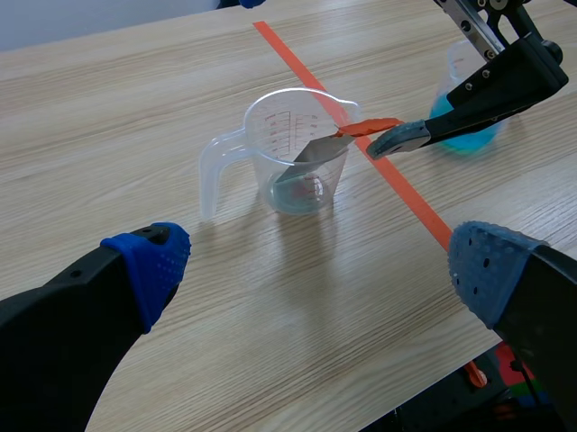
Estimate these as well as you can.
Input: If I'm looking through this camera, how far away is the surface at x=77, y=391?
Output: ~7.5 centimetres
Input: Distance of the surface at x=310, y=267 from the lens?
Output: ~31.0 centimetres
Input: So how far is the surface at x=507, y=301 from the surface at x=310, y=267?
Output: ~22.5 centimetres
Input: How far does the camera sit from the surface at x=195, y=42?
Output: ~50.7 centimetres
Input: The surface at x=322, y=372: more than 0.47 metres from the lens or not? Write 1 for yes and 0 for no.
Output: 0
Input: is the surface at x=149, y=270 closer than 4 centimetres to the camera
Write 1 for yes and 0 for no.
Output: 0
